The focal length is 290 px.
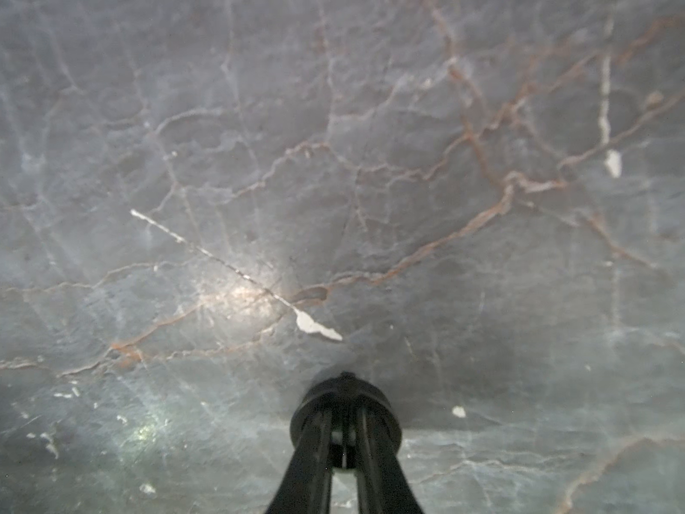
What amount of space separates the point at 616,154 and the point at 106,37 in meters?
0.120

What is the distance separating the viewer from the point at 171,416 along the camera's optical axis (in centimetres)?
10.3

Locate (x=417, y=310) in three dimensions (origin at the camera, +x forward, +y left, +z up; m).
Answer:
(0.083, -0.022, -0.014)

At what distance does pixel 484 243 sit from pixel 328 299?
4.5 centimetres

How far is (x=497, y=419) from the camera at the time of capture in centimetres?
9.5

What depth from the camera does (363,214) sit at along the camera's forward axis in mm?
75

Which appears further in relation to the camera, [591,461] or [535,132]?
[591,461]

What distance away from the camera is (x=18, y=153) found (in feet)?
0.245

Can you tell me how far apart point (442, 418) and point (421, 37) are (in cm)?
10.2

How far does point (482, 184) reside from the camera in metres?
0.071

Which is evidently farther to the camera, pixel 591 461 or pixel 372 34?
pixel 591 461

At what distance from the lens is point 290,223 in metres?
0.077

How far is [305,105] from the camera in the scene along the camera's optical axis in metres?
0.067

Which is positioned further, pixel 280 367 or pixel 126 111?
pixel 280 367

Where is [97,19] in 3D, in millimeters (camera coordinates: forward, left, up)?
(63, 54, 49)

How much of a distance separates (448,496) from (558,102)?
0.125 meters

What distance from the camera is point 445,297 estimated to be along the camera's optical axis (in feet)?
0.267

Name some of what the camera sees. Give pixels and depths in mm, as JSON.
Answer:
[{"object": "small round black plug", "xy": [342, 395], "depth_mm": 90}]
